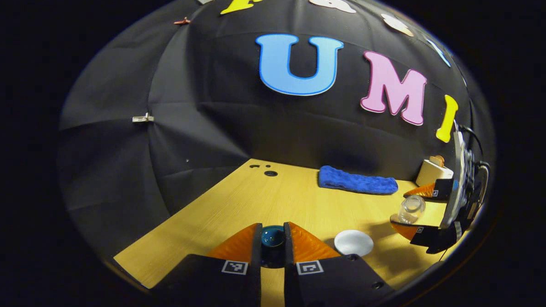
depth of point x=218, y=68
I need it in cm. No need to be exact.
50 cm
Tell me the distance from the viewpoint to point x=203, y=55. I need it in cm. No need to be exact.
48 cm
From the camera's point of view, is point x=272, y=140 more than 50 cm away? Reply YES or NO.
YES
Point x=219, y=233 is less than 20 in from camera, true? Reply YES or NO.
YES
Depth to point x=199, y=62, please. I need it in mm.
493 mm
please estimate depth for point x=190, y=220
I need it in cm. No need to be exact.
26 cm
